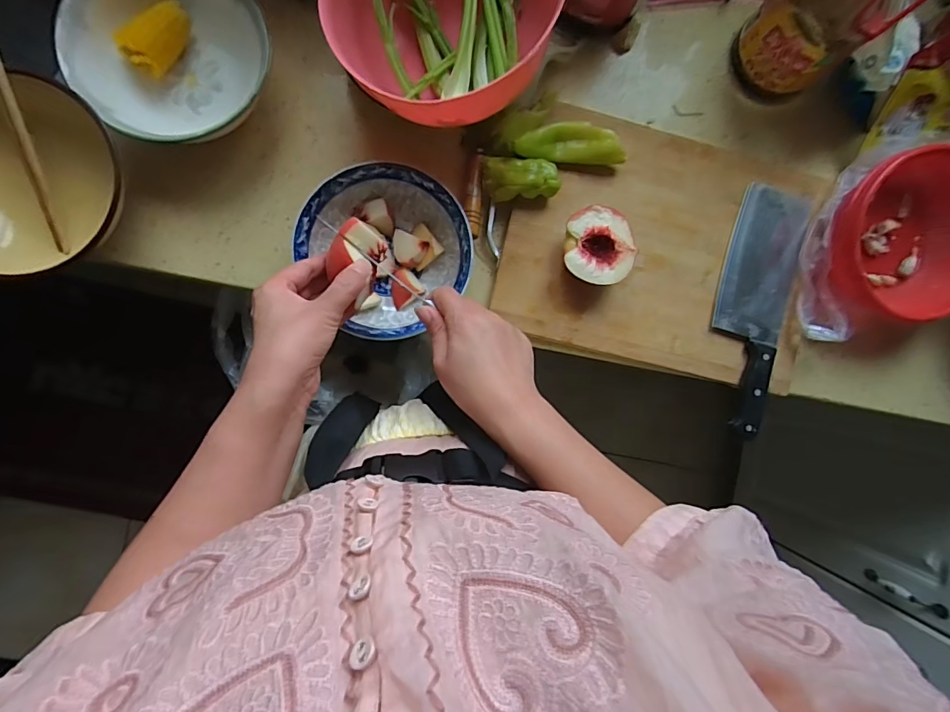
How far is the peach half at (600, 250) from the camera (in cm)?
49.6
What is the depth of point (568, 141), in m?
0.481
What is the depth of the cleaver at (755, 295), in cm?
51.7
